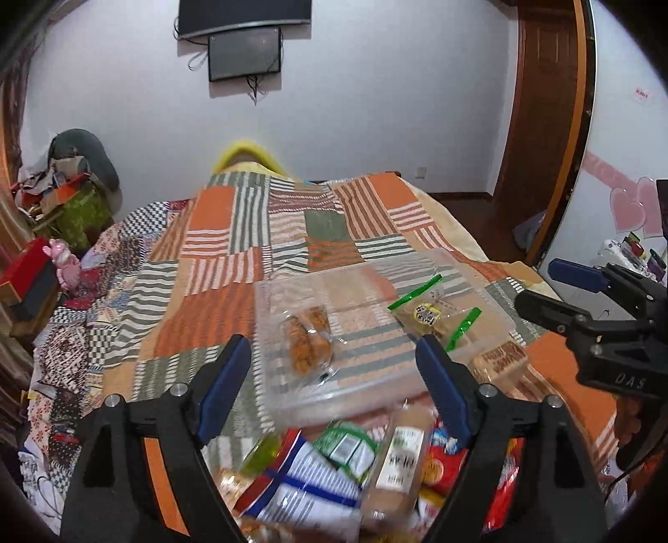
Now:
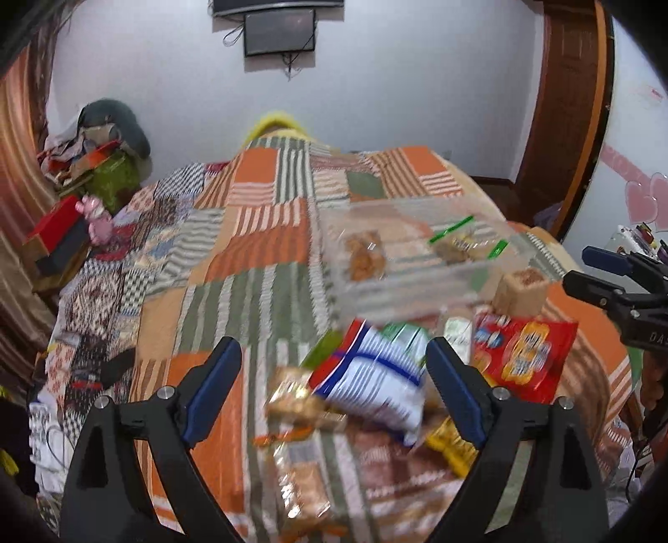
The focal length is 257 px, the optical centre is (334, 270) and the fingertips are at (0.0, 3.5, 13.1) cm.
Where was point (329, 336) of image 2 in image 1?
[267, 440]
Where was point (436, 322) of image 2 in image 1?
[387, 422]
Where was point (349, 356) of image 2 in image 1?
[278, 478]
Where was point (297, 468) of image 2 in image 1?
out of view
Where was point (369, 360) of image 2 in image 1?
[296, 488]
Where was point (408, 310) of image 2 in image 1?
[357, 406]
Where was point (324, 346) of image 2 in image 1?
[260, 454]
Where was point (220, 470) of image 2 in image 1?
out of view
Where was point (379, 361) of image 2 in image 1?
[307, 489]
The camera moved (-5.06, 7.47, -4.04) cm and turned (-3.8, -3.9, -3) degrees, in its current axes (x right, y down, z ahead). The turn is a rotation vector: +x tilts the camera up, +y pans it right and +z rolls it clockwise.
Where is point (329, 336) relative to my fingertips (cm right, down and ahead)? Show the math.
Same point in image 1: (267, 440)
Lens distortion: too large to triangulate
Depth by eye: about 22.4 cm
Right of the camera: about -0.5 cm
Down from the camera: about 5.9 cm
From the fingertips = (right, down, depth) - fingertips = (-0.5, 5.9, 22.4) - (0.0, 3.5, 13.1) = (-0.5, 2.4, 9.3) cm
Is that point where the fingertips would close? no
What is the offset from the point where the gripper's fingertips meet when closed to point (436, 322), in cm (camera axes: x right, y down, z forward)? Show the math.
Same point in image 1: (387, 422)
Lens distortion: too large to triangulate
Depth by eye: about 26.3 cm
Right of the camera: about 11.2 cm
Down from the camera: about 5.8 cm
From the fingertips = (right, down, depth) - fingertips = (11.2, 5.8, 26.3) - (0.0, 3.5, 13.1) = (11.2, 2.3, 13.2) cm
Is that point where the fingertips would close? no
